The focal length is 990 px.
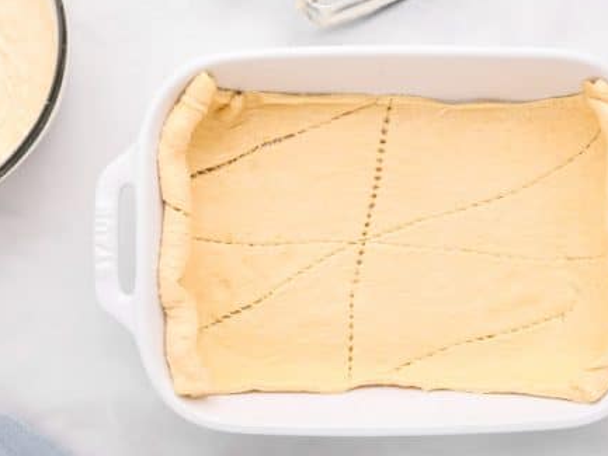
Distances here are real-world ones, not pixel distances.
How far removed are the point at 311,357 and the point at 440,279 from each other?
14cm

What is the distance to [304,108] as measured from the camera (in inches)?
35.0

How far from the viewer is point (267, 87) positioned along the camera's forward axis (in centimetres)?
87

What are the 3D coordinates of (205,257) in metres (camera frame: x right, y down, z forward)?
(-0.09, 0.03, 0.90)

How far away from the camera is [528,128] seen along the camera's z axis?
0.89m

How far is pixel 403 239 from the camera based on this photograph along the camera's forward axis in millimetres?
909

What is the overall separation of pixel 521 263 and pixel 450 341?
97 mm

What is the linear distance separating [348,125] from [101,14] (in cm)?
25

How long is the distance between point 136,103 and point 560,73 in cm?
38

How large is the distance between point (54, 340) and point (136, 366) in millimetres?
83

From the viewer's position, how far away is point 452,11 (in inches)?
35.7

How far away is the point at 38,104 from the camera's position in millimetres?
875

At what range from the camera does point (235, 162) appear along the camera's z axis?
90 cm

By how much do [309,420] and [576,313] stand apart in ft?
0.86

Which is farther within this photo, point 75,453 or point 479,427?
point 75,453

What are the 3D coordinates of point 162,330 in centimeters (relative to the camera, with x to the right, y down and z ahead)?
(-12, 9, 85)

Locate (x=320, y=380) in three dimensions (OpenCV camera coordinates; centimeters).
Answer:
(2, 14, 89)

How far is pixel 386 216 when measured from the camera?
35.8 inches

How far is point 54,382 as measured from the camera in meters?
0.95

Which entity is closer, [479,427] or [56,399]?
[479,427]
